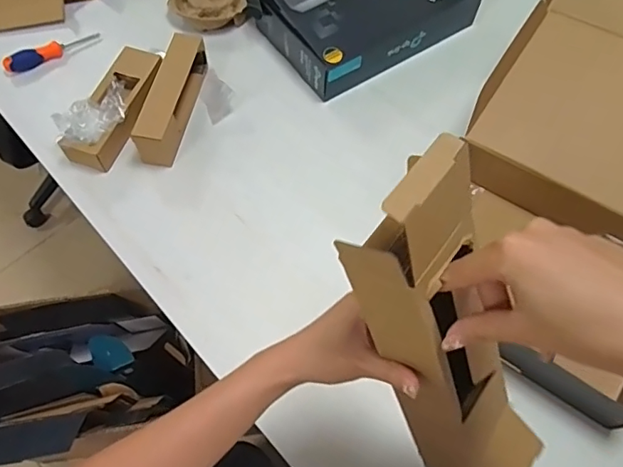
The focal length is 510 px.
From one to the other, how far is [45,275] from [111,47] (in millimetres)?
958

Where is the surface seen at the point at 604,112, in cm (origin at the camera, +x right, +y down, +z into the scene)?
(40.9, -17.1, 75.1)

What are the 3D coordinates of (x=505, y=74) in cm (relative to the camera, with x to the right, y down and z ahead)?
(28.6, -23.8, 77.9)

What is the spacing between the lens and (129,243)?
75.3 cm

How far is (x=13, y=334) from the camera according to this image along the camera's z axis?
97.8 cm

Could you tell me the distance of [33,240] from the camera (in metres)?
1.639

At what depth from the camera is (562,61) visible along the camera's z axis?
0.764m

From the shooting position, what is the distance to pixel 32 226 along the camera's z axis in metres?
1.653

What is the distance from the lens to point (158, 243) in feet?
2.511

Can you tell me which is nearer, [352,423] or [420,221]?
[420,221]

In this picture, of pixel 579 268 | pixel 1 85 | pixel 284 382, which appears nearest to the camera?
pixel 579 268

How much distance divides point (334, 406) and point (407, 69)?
0.599 m

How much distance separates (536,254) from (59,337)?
3.466 ft

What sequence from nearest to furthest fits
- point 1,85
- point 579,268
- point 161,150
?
point 579,268 → point 161,150 → point 1,85

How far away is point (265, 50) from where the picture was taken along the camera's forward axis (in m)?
0.946

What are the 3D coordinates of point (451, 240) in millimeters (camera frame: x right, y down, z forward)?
(83, 4, 317)

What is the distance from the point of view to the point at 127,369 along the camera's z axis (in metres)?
0.928

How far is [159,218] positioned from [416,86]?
502 mm

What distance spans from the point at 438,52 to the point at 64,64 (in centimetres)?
71.4

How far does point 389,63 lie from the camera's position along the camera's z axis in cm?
90.9

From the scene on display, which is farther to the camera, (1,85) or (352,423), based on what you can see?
(1,85)

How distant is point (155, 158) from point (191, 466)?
569mm
